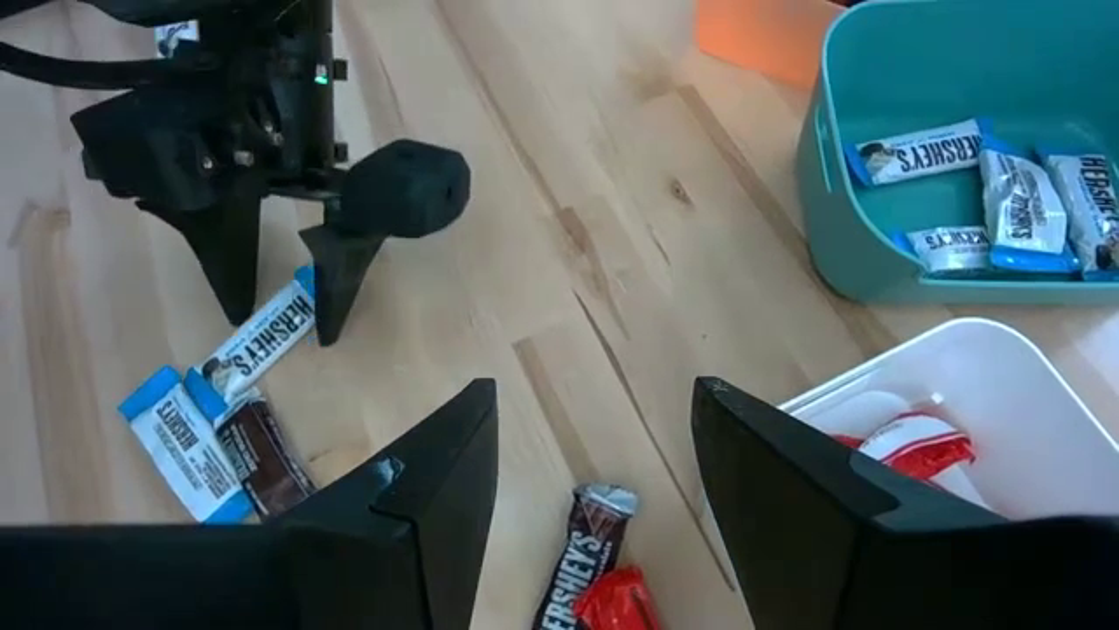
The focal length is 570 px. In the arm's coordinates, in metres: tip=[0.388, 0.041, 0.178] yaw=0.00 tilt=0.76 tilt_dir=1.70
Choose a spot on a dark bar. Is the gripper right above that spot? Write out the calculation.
Dark bar: pixel (586, 541)
Where the gripper would land: (621, 492)
Gap right in the picture ≈ -0.016 m
Gap up in the picture ≈ -0.022 m
Picture right, in the arm's axes = (cos(yaw), sin(yaw)) = (cos(0.00), sin(0.00)) = (1.000, 0.000)
Picture up, in the arm's axes = (-sin(yaw), cos(yaw)) = (0.000, 1.000)
Move = gap right × picture right + gap up × picture up = -0.016 × (1.000, 0.000) + (-0.022) × (0.000, 1.000) = (-0.016, -0.022) m
Goal = tip + move = (0.388, 0.041) + (-0.016, -0.022) = (0.372, 0.019) m
Distance to move = √((-0.016)² + (-0.022)²) = 0.027 m
Lined up (within 0.02 m)? 0.027 ≥ 0.02, so no
